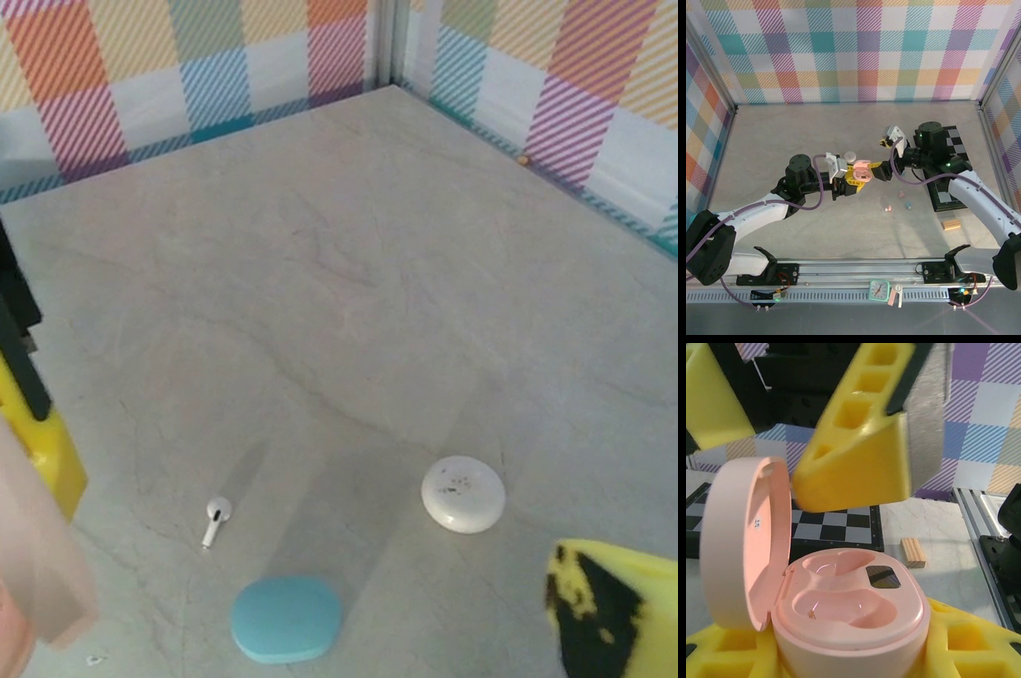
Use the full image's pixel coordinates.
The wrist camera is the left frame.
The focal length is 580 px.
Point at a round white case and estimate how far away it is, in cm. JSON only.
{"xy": [463, 493], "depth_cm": 35.0}
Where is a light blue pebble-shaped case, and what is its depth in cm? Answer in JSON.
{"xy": [285, 618], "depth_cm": 30.6}
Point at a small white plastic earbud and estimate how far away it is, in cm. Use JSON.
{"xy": [217, 515], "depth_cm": 36.3}
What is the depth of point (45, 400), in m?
0.136
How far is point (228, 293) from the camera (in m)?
0.518
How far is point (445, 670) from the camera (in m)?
0.305
